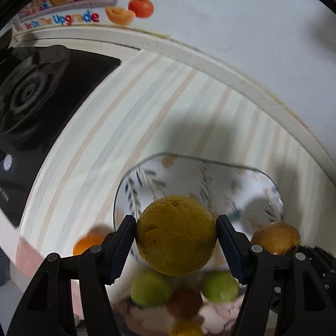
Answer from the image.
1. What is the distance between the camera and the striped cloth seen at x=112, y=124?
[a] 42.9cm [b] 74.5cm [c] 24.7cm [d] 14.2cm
c
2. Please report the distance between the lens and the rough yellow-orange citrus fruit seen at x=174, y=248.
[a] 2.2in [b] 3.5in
b
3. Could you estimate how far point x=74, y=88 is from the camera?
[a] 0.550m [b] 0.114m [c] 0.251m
c
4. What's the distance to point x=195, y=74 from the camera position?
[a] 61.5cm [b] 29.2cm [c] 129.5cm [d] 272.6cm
b
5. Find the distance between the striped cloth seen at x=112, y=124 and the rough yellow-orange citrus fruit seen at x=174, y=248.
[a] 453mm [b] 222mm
b
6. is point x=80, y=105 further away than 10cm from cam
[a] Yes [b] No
a
